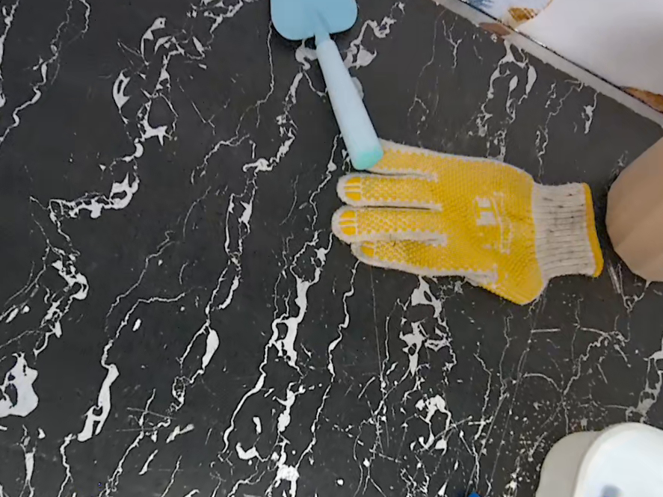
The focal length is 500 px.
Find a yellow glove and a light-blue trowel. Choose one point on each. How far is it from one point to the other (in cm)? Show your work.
Yellow glove: at (447, 214), depth ≈ 40.6 cm
Light-blue trowel: at (312, 2), depth ≈ 40.3 cm
Difference in the image plane ≈ 19.2 cm
Depth difference = 40.6 - 40.3 = 0.3 cm
Distance = √(difference in the image plane² + depth difference²) = √(19.2² + 0.3²) = 19.2 cm
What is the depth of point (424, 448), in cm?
39.5
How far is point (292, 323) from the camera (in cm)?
38.5
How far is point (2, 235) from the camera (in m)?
0.350
